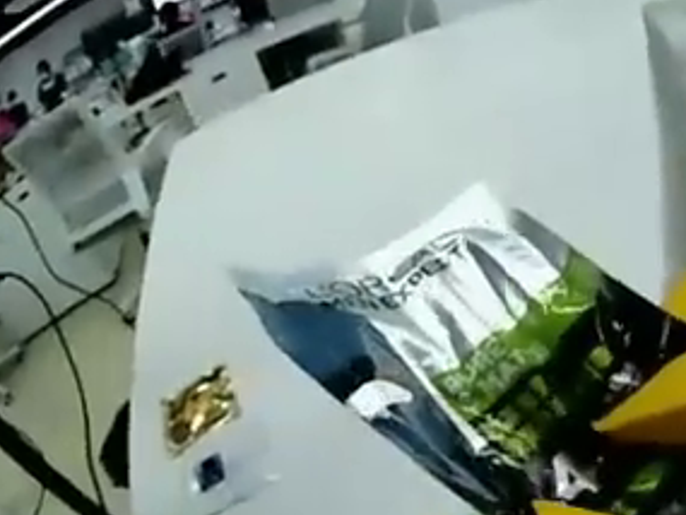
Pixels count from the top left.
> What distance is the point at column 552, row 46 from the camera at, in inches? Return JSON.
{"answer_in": 29.4}
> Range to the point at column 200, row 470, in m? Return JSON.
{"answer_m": 0.307}
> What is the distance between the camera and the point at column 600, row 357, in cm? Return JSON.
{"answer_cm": 13.4}
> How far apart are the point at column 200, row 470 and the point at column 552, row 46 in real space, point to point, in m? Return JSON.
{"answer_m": 0.786}
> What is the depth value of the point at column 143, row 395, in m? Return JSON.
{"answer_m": 0.397}
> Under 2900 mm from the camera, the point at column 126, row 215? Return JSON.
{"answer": true}
